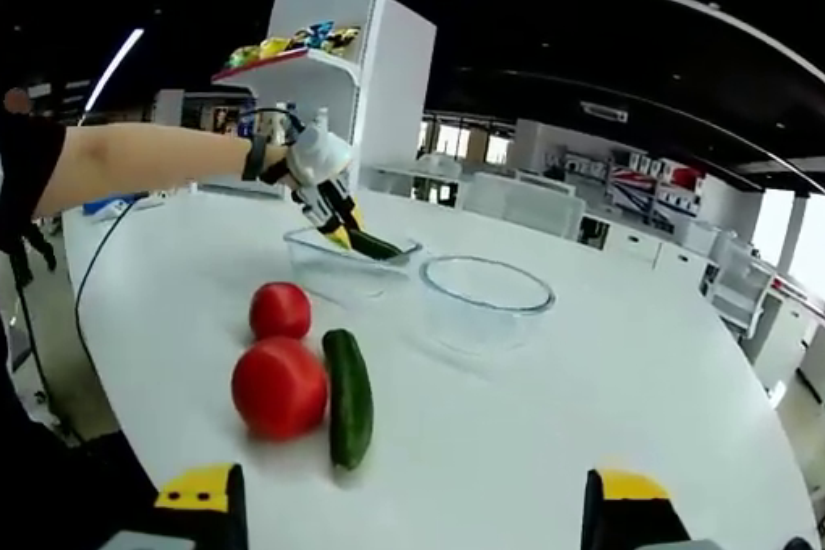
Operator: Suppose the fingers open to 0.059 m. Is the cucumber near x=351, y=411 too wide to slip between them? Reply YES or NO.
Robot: NO
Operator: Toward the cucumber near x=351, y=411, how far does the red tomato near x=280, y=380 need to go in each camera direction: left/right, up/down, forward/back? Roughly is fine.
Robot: 0.05 m right; 0.03 m down; 0.02 m forward
